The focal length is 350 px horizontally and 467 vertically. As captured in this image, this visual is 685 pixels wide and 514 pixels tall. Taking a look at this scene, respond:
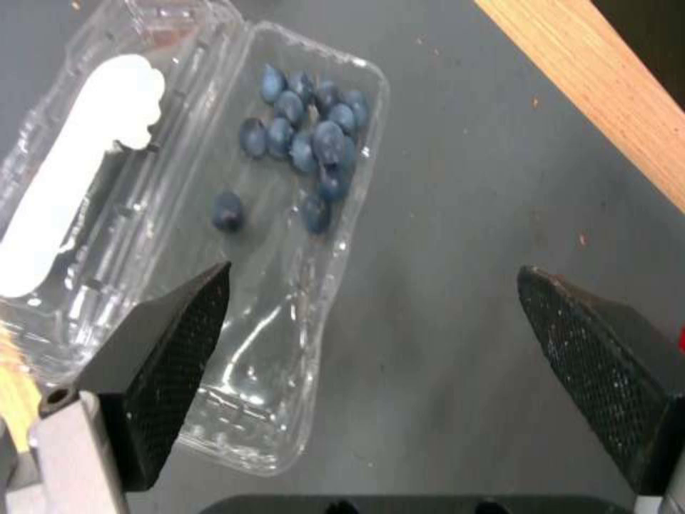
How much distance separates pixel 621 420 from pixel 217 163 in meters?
0.227

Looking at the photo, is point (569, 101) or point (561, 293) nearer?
point (561, 293)

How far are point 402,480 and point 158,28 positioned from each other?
0.950 ft

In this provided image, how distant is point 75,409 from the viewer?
0.209 feet

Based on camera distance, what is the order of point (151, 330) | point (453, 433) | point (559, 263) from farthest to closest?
point (559, 263) → point (453, 433) → point (151, 330)

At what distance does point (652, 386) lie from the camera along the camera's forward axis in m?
0.069

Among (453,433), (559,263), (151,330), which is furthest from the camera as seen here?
(559,263)

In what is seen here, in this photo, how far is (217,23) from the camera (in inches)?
10.45

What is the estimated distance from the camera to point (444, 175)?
259 millimetres

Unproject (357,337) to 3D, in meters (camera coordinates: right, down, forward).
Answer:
(0.009, 0.036, 0.213)

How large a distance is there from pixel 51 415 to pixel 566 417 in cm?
25.5

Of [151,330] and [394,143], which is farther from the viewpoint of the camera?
[394,143]

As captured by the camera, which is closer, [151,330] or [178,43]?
[151,330]

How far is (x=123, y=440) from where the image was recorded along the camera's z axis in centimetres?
6.9

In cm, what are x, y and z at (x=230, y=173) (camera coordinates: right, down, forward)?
(-7.6, -4.3, 23.2)

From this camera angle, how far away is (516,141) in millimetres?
281

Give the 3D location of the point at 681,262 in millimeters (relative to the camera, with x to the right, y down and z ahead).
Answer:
(268, 1, 269)

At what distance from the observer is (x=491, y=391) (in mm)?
215

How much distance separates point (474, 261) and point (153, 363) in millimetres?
213

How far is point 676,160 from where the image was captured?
0.304m

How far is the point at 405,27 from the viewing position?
11.80 inches

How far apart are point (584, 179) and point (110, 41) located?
37.5cm

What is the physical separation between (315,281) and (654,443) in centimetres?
17.1
